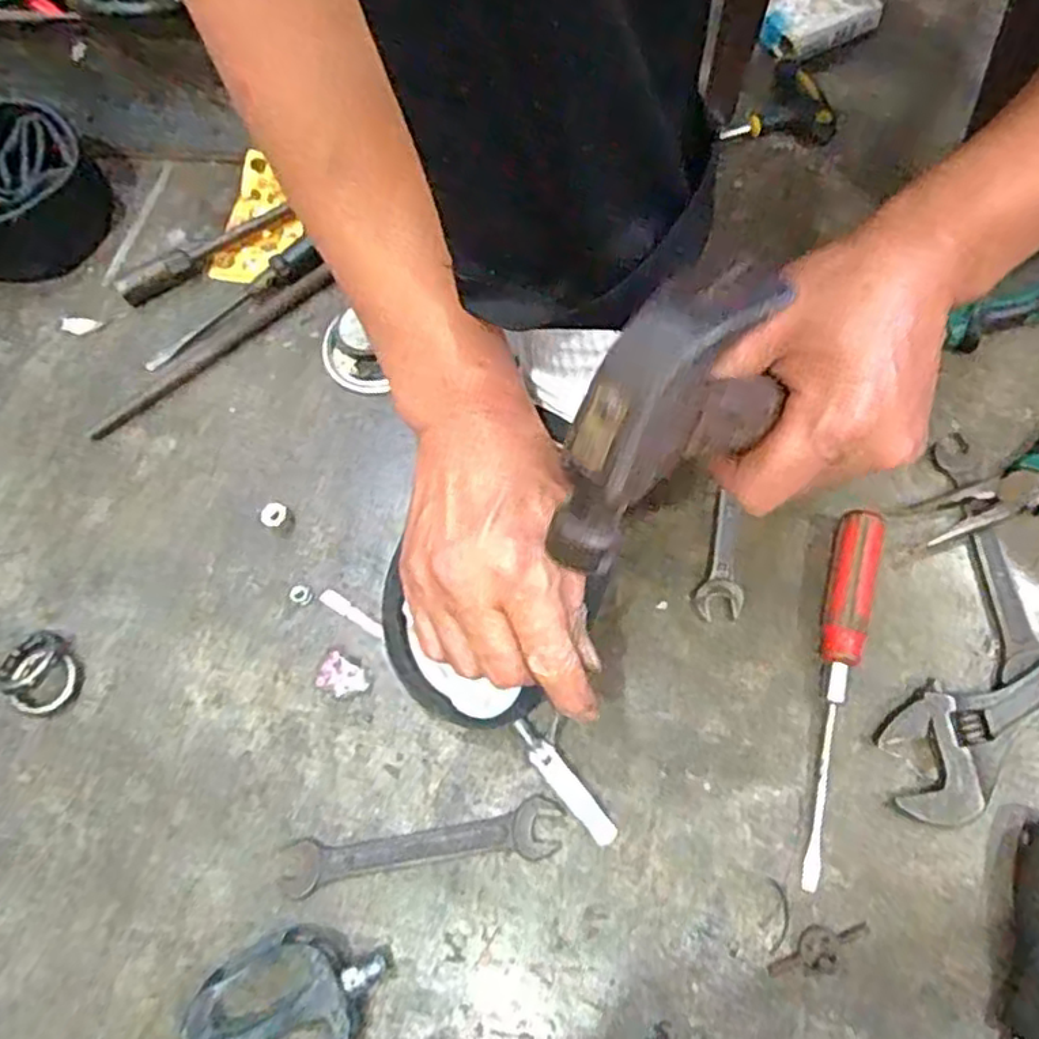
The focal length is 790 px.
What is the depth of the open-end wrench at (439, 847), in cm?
41.0
